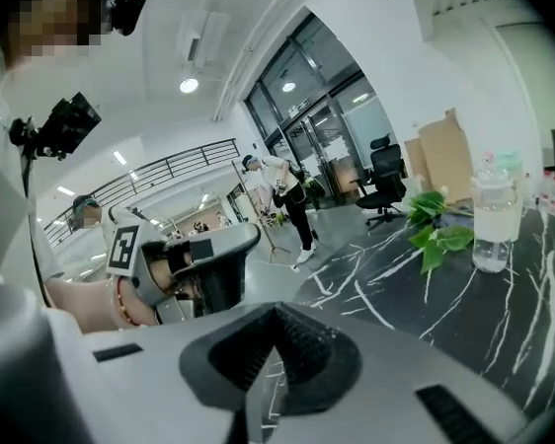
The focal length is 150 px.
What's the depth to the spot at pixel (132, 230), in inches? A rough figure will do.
5 inches
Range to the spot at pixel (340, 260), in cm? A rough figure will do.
44 centimetres
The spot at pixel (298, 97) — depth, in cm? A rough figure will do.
328 centimetres
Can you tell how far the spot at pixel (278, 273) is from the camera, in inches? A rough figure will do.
83 inches
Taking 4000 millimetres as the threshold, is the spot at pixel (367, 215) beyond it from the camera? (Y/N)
N
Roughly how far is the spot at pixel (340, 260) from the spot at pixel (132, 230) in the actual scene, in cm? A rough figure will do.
48 centimetres
